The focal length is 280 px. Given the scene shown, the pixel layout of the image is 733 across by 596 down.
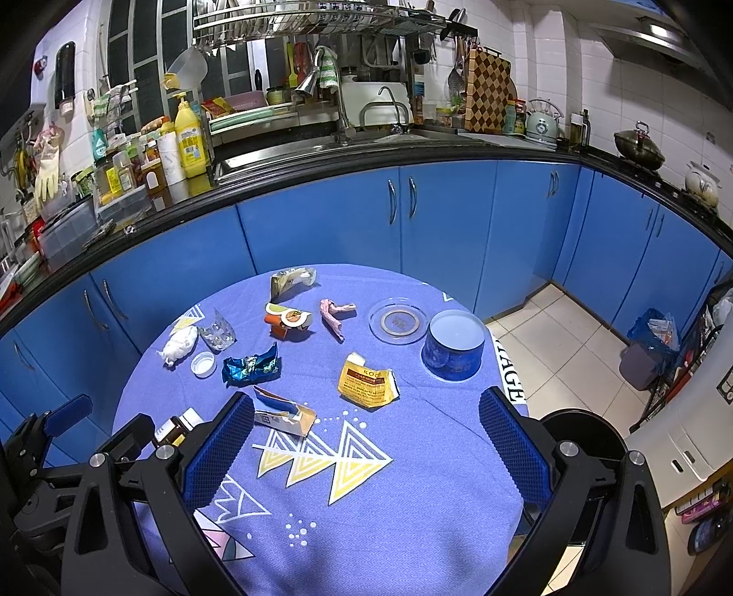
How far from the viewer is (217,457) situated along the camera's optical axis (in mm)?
75

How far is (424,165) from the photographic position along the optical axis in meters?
0.616

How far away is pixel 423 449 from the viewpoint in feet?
0.859

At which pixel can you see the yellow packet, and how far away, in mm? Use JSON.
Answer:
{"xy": [369, 383], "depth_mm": 294}

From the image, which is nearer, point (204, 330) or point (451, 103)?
point (204, 330)

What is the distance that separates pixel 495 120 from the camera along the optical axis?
1044mm

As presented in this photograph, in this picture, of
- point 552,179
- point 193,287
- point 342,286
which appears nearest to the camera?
point 342,286

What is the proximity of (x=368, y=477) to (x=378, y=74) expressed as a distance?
129.3cm

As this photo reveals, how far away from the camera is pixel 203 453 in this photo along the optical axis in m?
0.068

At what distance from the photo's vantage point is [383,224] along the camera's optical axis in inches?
26.21

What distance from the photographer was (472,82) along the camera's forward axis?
2.762ft

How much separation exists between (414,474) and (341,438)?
0.086 metres

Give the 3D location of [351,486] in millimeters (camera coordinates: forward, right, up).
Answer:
(235, -15, -171)

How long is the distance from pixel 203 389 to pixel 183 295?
0.983 feet

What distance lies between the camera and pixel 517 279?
1125mm

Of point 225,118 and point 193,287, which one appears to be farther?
point 225,118

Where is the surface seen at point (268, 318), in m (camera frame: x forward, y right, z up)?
(0.379, -0.137, -0.011)

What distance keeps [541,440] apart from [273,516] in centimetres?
25.4
